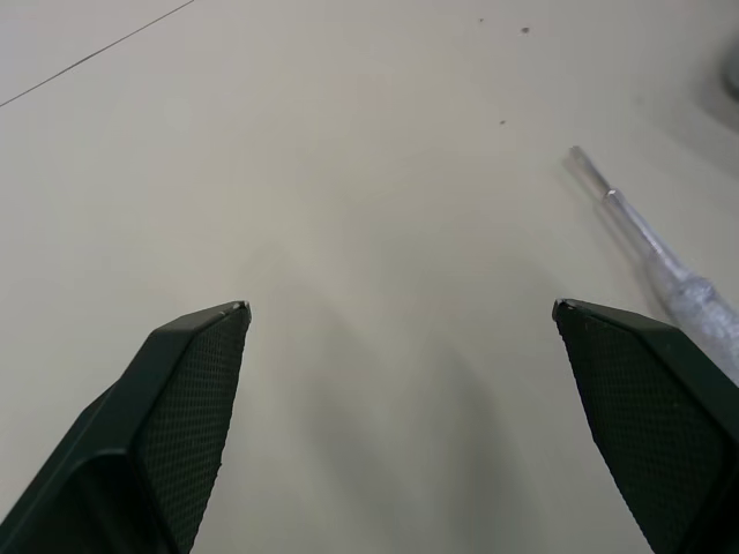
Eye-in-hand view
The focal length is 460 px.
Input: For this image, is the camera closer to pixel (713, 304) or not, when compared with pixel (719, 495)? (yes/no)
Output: No
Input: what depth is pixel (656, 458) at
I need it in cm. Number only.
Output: 6.8
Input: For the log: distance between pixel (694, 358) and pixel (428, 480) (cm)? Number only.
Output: 7.0
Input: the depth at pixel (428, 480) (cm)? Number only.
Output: 11.4
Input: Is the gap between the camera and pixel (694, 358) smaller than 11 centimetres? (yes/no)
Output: Yes
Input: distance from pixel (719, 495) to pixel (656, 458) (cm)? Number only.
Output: 1.0
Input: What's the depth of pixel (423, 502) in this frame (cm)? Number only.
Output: 11.2
